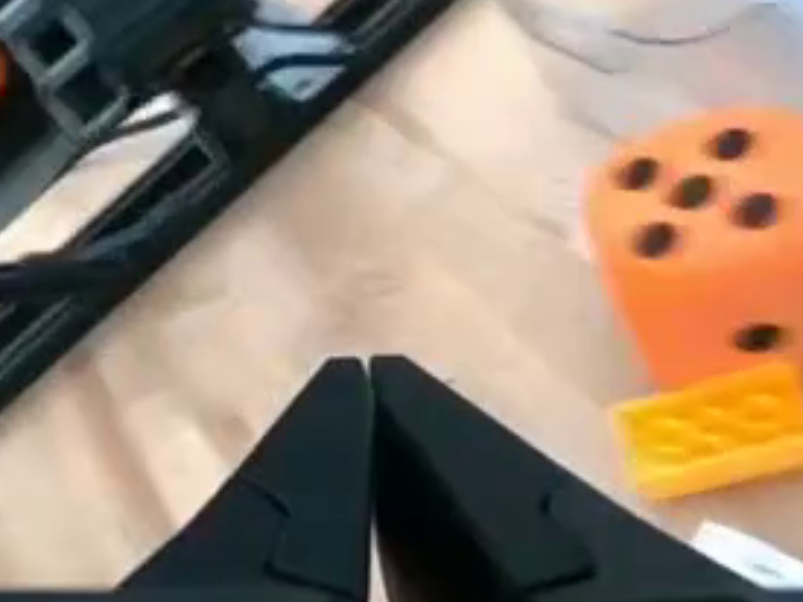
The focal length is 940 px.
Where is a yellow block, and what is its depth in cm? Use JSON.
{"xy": [725, 425], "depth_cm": 33.7}
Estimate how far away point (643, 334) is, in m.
0.335
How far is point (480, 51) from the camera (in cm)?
57.7
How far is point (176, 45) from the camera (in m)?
0.560
